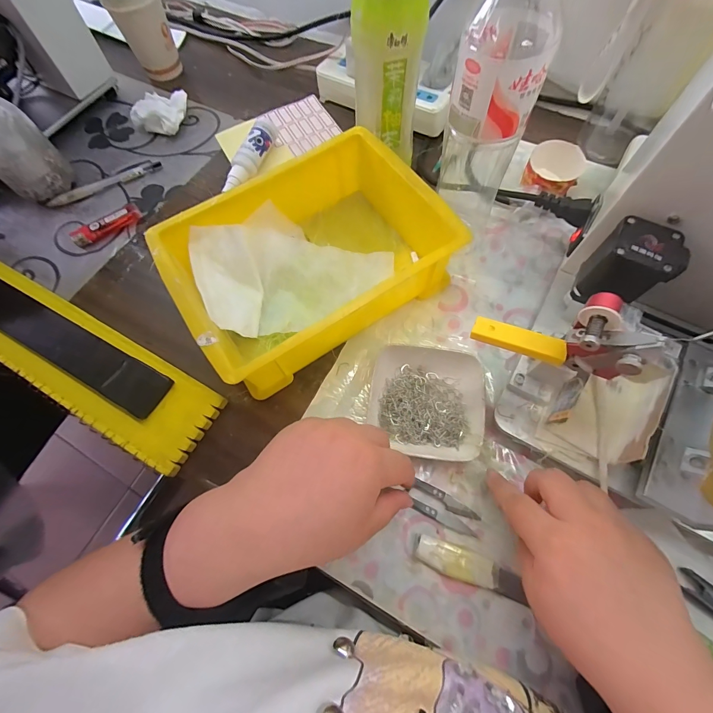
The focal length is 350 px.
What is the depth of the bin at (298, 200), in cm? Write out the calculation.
Edges: (195, 339), (434, 189)
True size ~ 27.6 cm
Size in the image = sqrt((434 - 195)**2 + (339 - 189)**2) = 282 px
Depth = focal length * true size / size in the image = 350 * 27.6 / 282 = 34.3 cm
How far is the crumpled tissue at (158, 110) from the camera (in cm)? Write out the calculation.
Edges: (129, 113), (186, 113)
True size ~ 7.5 cm
Size in the image = 186 - 129 = 57 px
Depth = focal length * true size / size in the image = 350 * 7.5 / 57 = 46.1 cm
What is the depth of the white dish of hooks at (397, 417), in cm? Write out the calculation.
Edges: (368, 404), (485, 404)
True size ~ 10.5 cm
Size in the image = 485 - 368 = 117 px
Depth = focal length * true size / size in the image = 350 * 10.5 / 117 = 31.4 cm
